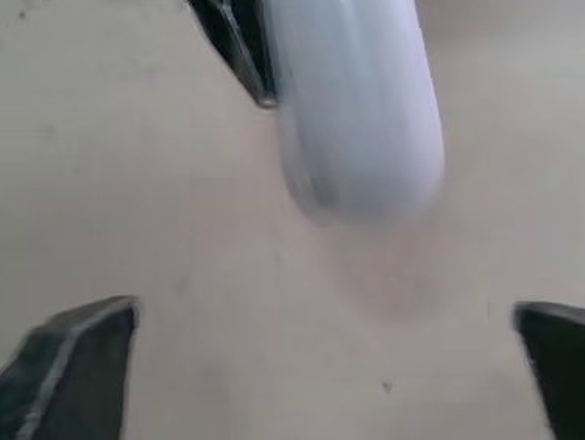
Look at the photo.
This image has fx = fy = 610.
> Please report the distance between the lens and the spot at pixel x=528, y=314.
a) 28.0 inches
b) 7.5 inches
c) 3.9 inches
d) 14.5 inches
c) 3.9 inches
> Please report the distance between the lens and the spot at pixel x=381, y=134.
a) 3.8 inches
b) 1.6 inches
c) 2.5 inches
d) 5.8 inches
a) 3.8 inches
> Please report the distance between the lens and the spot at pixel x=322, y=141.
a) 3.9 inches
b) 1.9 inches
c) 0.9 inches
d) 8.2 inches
a) 3.9 inches
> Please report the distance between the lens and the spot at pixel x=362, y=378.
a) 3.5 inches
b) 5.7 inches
b) 5.7 inches
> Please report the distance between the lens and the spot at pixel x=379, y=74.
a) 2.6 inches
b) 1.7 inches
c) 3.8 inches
c) 3.8 inches
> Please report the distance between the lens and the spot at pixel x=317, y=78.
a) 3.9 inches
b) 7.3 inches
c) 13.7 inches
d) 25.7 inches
a) 3.9 inches
